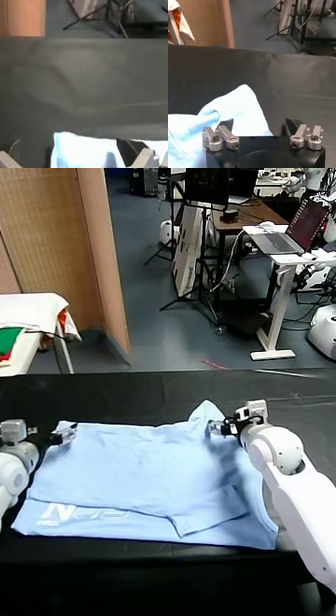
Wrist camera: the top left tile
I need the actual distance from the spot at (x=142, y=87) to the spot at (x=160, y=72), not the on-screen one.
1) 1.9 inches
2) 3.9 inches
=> 1) 1.9 inches
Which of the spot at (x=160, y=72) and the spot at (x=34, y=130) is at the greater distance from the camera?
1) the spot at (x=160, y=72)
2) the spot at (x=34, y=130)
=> 1) the spot at (x=160, y=72)
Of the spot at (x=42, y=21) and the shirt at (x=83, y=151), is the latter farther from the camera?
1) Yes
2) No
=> 2) No
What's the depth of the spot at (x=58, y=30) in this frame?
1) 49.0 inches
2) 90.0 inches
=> 2) 90.0 inches
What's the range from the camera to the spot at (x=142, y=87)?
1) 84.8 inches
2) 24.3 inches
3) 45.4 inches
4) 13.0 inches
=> 4) 13.0 inches
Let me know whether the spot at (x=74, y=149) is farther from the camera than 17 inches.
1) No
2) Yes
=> 1) No
